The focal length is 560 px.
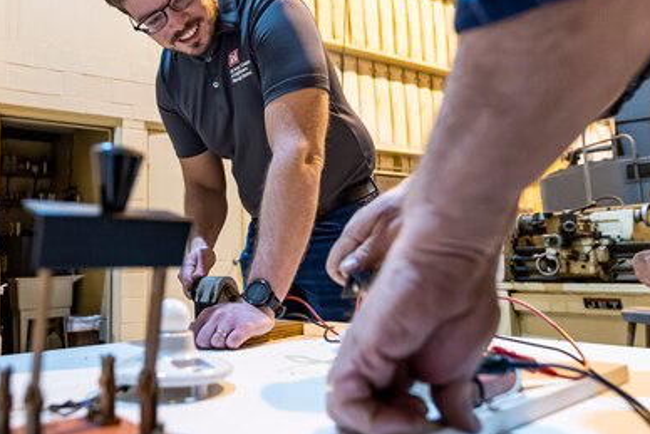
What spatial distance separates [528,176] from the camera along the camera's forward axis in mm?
426

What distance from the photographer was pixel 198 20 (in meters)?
1.25

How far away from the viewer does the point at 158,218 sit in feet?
1.11

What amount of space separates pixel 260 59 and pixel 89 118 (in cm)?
203

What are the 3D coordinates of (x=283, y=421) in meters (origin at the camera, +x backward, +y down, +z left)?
(-0.51, 0.18, 0.04)

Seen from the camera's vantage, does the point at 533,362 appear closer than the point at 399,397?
No

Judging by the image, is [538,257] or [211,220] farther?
[538,257]

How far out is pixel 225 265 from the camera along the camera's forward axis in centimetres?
332

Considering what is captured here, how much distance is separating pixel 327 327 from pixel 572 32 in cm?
82

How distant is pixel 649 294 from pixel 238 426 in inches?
129

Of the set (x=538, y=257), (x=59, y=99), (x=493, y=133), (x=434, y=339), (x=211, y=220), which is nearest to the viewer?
(x=493, y=133)

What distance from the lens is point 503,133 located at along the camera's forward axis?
39 cm

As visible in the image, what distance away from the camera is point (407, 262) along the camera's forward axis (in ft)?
1.45

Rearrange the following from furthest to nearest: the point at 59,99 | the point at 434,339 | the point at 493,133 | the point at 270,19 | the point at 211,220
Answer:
the point at 59,99, the point at 211,220, the point at 270,19, the point at 434,339, the point at 493,133

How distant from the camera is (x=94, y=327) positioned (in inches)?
131

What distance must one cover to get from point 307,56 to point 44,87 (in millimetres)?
2093

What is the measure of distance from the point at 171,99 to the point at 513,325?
2.66 m

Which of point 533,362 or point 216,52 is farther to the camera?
point 216,52

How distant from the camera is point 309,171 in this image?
1162 mm

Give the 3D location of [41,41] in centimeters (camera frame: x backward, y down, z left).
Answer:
(-271, -93, 150)

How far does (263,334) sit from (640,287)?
289cm

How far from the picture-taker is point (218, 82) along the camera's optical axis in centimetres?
135

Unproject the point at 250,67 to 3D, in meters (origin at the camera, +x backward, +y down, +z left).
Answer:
(-1.28, -0.35, 0.18)
